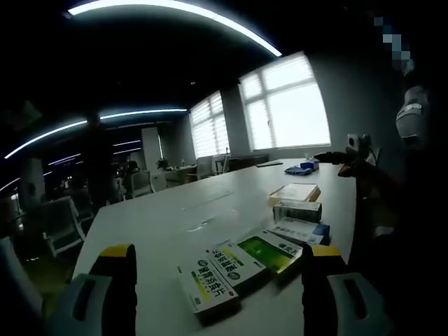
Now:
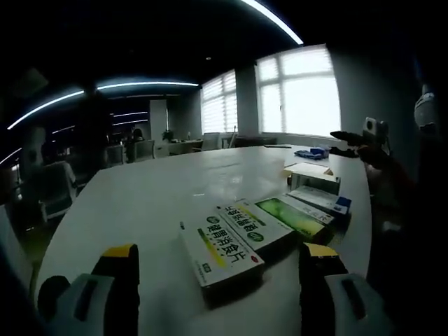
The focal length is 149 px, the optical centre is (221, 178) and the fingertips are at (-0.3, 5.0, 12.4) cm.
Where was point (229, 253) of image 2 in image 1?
[213, 289]
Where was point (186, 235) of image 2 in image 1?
[182, 278]
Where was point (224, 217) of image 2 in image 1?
[211, 260]
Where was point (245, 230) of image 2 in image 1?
[226, 271]
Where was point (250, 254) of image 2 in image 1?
[229, 290]
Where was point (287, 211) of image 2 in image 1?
[264, 248]
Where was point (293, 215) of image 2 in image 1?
[269, 253]
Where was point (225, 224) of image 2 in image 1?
[212, 266]
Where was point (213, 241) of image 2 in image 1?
[202, 281]
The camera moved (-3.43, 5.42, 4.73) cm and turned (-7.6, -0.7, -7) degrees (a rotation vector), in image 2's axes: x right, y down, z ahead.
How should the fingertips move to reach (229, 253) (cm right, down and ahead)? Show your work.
In image 1: (213, 289)
Lens distortion: too large to triangulate
Depth by eye ≈ 13.5 cm
Right of the camera ≈ 0.7 cm
Down from the camera ≈ 7.5 cm
Offset = (right, down, depth) − fingertips = (0.7, 7.5, 13.5) − (-0.3, 5.0, 12.4) = (1.0, 2.5, 1.1) cm
If I closed now, would that point be between the fingertips? no
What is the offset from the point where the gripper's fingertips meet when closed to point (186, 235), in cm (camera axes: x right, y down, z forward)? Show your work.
In image 1: (182, 278)
Lens distortion: too large to triangulate
Depth by eye ≈ 16.5 cm
Right of the camera ≈ -4.2 cm
Down from the camera ≈ 6.9 cm
Offset = (right, down, depth) − fingertips = (-4.2, 6.9, 16.5) − (-0.3, 5.0, 12.4) = (-3.9, 1.9, 4.1) cm
If I closed now, would that point be between the fingertips? no
